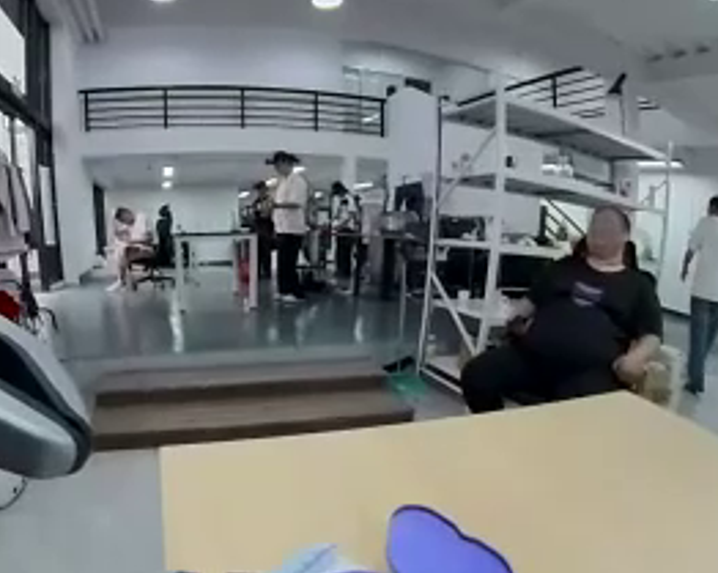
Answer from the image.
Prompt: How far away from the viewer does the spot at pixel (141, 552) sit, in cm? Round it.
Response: 111 centimetres

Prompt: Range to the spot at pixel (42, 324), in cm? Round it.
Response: 282 centimetres

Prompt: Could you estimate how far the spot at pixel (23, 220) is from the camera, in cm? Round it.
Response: 239 centimetres

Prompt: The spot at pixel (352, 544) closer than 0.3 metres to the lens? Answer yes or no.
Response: no

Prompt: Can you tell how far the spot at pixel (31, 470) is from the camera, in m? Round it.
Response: 0.12 metres

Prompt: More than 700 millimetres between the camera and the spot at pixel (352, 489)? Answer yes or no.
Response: no

